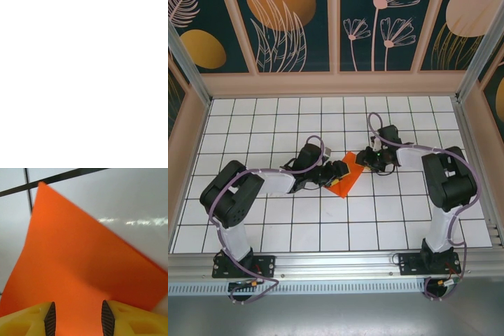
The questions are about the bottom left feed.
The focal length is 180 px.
What lateral offset do the fingertips have to make up to be aligned with the sheet at pixel x=75, y=265?
Answer:
left by 0.2 centimetres
Would the sheet at pixel x=75, y=265 remain out ahead of the end effector after it moves 5 centimetres forward? Return a boolean.
Answer:
false
